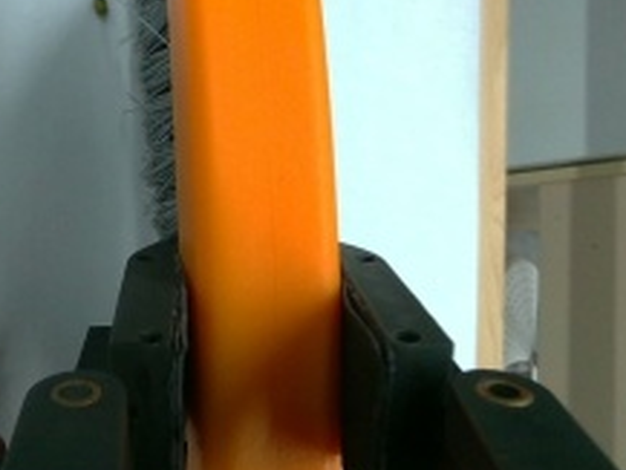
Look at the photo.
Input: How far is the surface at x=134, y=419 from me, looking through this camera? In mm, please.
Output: 71 millimetres
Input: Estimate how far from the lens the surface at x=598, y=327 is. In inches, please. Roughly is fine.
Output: 51 inches
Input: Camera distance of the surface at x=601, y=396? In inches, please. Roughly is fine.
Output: 50 inches
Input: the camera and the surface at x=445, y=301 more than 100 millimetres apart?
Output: Yes
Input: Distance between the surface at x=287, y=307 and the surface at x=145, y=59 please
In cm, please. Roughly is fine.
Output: 9 centimetres
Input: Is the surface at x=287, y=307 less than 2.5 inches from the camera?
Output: No
